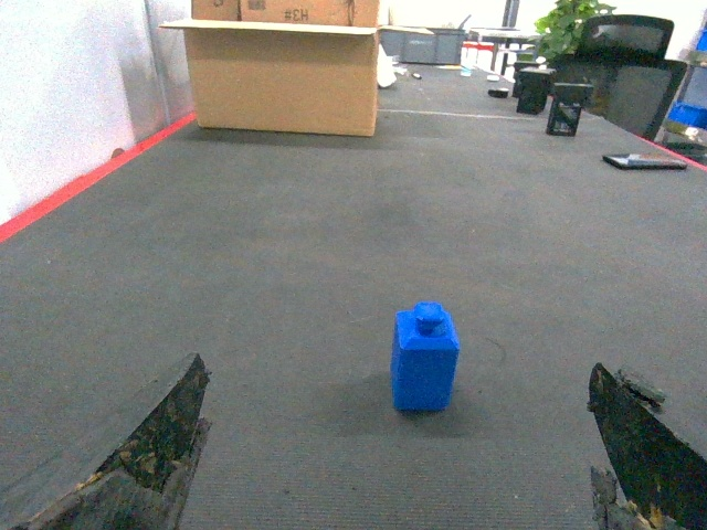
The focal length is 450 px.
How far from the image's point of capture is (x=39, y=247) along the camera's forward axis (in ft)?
1.92

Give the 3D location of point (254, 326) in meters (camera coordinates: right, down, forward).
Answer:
(-0.111, 0.051, 0.457)

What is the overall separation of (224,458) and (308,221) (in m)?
0.42

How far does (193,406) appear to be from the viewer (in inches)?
3.71

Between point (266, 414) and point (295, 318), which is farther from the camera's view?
point (295, 318)

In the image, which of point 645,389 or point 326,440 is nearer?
point 645,389

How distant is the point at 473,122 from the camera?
135.7cm

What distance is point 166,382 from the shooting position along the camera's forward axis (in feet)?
0.29

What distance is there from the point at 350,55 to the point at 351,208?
49.8 centimetres

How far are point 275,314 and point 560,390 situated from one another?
28.8cm

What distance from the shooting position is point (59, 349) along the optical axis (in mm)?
417

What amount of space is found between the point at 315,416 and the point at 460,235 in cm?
39.0

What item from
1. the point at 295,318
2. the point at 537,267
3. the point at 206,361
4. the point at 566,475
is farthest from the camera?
the point at 537,267

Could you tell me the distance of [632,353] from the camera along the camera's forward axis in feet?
1.44

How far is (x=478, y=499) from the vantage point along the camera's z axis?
306mm

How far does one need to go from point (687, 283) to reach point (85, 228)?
2.697 feet

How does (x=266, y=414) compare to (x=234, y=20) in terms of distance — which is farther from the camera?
(x=234, y=20)

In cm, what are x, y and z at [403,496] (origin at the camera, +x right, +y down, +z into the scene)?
(2.8, 15.2, 30.7)

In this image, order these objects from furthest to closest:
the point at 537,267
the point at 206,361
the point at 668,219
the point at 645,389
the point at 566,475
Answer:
the point at 668,219 > the point at 537,267 > the point at 206,361 > the point at 566,475 > the point at 645,389

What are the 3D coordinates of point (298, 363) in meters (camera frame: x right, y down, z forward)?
(-0.060, 0.081, 0.413)

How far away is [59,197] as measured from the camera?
0.76 m

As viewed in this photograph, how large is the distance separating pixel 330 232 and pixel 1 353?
1.313 ft

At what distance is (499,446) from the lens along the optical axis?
1.123 ft
